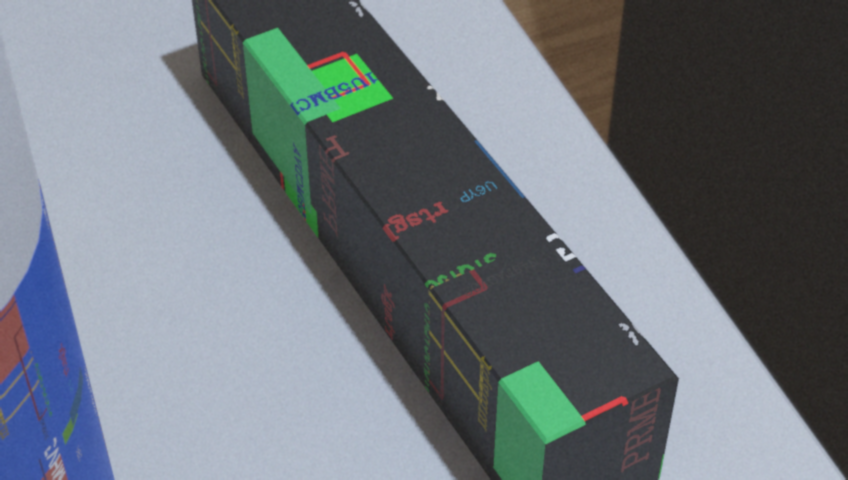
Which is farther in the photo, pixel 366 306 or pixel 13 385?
pixel 366 306

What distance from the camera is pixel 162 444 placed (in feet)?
1.385

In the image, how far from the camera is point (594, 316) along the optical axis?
0.394 metres

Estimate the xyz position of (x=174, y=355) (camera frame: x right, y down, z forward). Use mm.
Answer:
(-67, 31, 441)

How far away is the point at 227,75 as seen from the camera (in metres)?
0.487

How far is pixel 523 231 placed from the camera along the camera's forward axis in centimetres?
41.2

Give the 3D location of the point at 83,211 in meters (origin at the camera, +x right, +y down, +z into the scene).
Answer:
(-0.099, -0.008, 0.476)

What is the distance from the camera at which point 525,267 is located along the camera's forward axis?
1.327 feet

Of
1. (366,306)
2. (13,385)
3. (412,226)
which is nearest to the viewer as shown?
(13,385)

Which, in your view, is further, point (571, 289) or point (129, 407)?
point (129, 407)

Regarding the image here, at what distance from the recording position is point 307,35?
0.461 metres

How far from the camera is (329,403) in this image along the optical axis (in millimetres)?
431

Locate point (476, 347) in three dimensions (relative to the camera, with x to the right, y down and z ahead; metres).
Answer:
(0.012, 0.025, 0.388)

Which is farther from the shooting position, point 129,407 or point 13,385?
point 129,407

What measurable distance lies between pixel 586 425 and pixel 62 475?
0.128 metres

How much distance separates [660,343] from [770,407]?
0.112ft

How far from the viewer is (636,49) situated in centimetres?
131.3

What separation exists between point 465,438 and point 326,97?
10.0 cm

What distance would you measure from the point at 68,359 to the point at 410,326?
0.146 metres

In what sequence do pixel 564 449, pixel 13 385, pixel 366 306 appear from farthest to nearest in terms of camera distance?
pixel 366 306, pixel 564 449, pixel 13 385

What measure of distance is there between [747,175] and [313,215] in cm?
78.5

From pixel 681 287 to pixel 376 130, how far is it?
0.317ft

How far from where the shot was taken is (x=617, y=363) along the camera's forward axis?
1.262 feet
